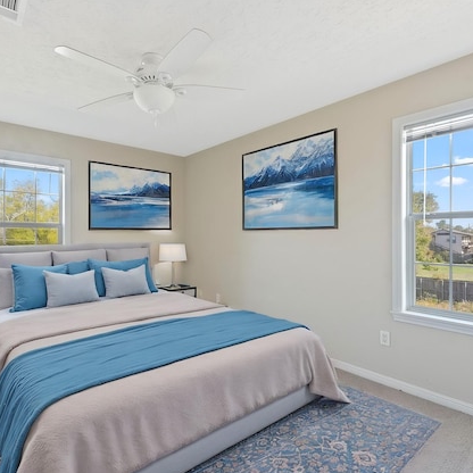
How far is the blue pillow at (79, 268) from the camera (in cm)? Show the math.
Edge pixels: (66, 268), (89, 266)
Real size ≈ 24.3 cm
Size in pixels = √((89 - 66)² + (268 - 266)²) = 23 px
Focal length ≈ 330 px
Depth = focal length × real size / size in pixels = 330 × 24.3 / 23 = 348.7 cm
